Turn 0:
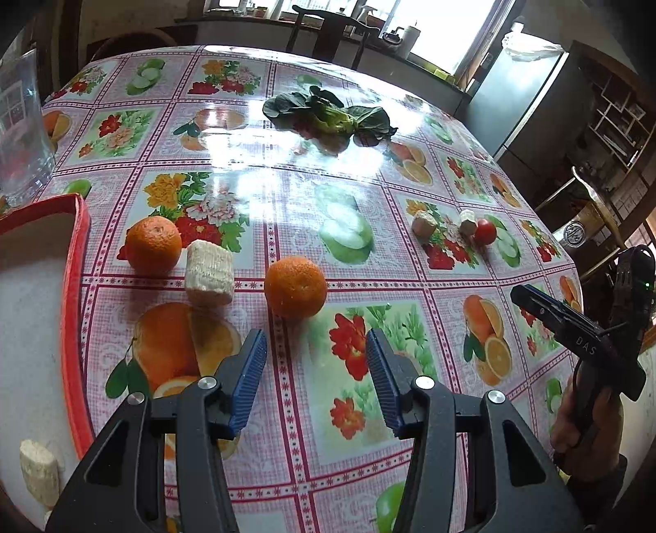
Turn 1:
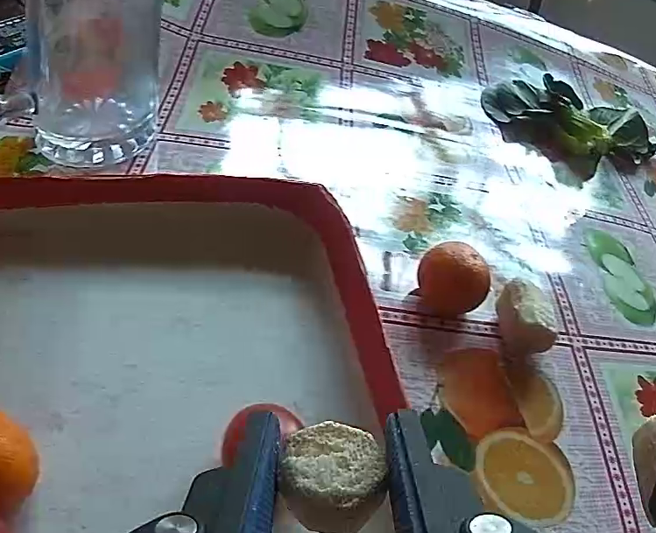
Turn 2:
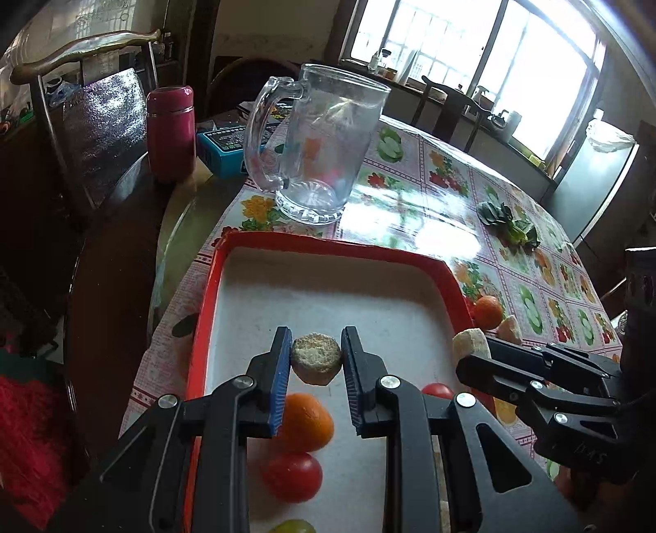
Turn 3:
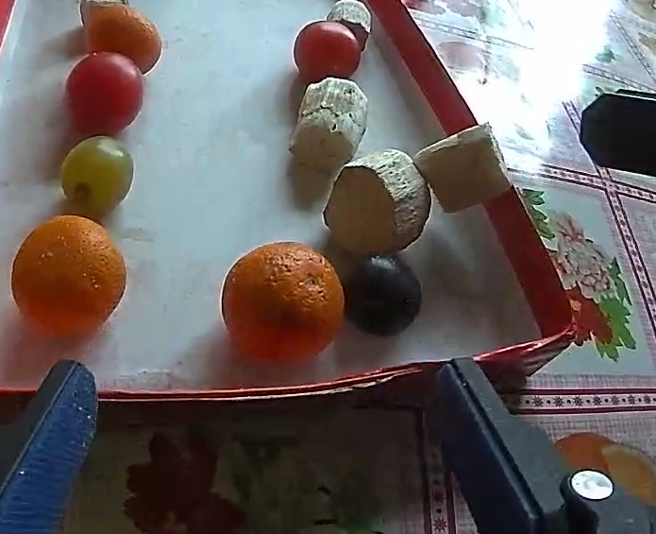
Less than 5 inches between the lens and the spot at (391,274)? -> no
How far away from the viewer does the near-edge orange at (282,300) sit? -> Roughly 6 inches.
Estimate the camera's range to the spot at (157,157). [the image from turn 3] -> 9 inches, roughly.
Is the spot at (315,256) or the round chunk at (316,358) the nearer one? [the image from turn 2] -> The round chunk at (316,358) is closer.
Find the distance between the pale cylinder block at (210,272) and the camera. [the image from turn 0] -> Roughly 5 inches from the viewpoint.
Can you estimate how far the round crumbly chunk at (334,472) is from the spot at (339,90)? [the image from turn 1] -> Best guess: 13 inches.
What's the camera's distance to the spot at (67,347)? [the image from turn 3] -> Estimated at 6 inches.
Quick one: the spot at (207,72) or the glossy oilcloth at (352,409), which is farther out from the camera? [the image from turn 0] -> Probably the spot at (207,72).
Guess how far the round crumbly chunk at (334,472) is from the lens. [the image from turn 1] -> Maybe 4 inches.
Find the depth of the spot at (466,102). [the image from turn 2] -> About 40 inches from the camera.
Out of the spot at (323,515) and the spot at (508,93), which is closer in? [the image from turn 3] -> Going with the spot at (323,515).
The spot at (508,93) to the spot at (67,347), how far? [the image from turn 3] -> Estimated: 11 inches.
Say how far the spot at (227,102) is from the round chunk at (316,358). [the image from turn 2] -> 71 inches
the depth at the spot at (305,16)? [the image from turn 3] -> The camera is 12 inches from the spot at (305,16).
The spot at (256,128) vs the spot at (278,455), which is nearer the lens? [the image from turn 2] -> The nearer one is the spot at (278,455).
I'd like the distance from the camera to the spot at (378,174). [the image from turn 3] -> I'd say 8 inches.
